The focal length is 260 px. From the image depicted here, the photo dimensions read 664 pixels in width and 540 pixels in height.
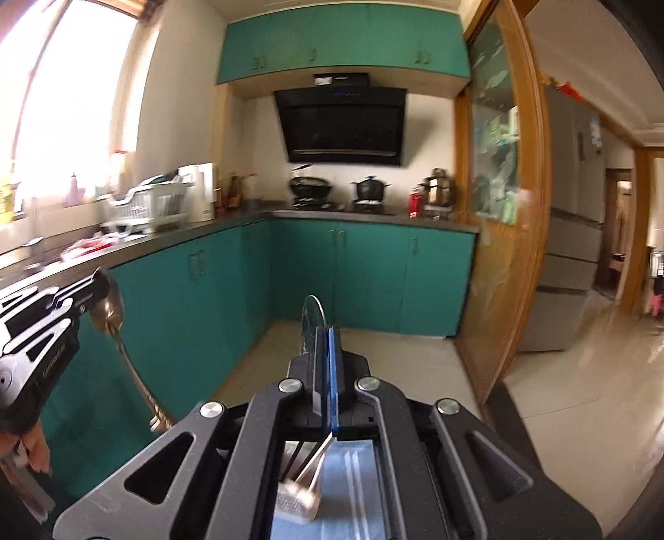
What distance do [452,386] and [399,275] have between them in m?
0.727

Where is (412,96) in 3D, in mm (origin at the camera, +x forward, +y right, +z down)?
(1613, 665, -1379)

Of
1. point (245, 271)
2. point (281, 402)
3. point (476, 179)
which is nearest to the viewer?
point (281, 402)

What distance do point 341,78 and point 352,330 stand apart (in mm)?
1752

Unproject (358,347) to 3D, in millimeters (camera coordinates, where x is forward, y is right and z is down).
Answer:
(1518, 182, 483)

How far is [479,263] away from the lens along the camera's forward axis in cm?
133.3

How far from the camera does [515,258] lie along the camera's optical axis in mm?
913

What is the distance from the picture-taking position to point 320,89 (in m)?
1.371

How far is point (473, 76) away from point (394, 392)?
2.005 m

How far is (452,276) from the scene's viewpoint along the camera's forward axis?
4.755 feet

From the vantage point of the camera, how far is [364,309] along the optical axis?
1.617 metres

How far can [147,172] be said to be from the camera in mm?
1060

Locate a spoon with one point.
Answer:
(109, 310)

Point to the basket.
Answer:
(300, 501)

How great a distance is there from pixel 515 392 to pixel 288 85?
100.83 inches

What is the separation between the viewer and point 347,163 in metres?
1.845

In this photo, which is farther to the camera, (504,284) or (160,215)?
(504,284)

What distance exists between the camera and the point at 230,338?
1.168 m
